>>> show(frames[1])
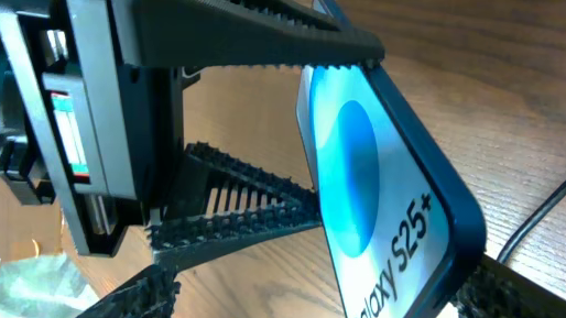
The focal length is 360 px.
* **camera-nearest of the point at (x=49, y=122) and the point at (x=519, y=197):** The point at (x=49, y=122).
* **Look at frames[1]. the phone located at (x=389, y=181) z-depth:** 97 mm.
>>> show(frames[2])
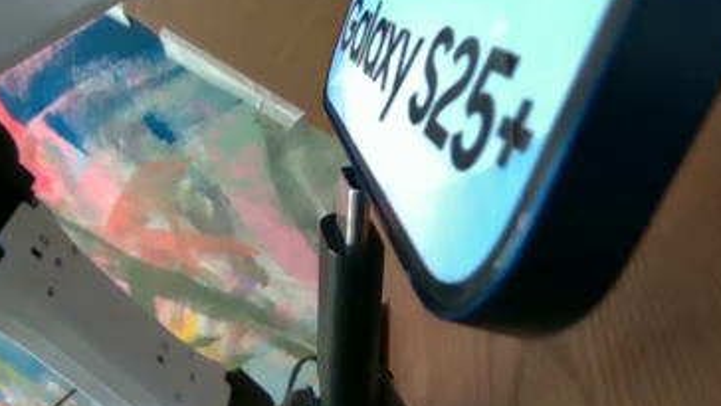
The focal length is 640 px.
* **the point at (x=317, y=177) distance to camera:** 1006 mm.
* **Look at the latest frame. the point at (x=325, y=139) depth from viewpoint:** 964 mm.
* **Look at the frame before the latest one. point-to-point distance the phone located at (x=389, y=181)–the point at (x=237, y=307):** 333 mm.
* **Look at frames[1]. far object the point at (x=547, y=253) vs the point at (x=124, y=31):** The point at (x=547, y=253).
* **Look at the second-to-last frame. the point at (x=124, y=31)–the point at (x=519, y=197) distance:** 216 mm.
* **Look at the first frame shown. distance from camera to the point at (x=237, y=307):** 383 mm.
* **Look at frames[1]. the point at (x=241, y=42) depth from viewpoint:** 94 mm.
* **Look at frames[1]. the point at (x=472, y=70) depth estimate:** 215 mm.
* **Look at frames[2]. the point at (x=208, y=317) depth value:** 1223 mm.
